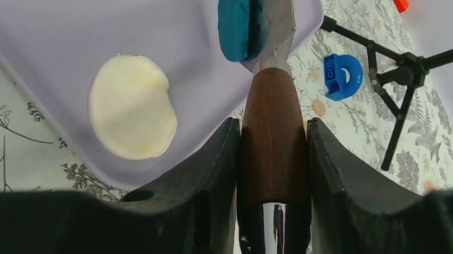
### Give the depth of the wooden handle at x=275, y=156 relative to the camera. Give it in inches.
From where the picture was taken, the wooden handle at x=275, y=156 is about 4.7 inches away.

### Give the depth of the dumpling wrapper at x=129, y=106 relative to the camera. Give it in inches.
From where the picture was taken, the dumpling wrapper at x=129, y=106 is about 9.3 inches away.

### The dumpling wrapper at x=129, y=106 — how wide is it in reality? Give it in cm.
For the dumpling wrapper at x=129, y=106, the width is 5.2 centimetres.

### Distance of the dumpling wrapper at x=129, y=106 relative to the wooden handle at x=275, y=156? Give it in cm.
The straight-line distance between the wooden handle at x=275, y=156 and the dumpling wrapper at x=129, y=106 is 14.9 centimetres.

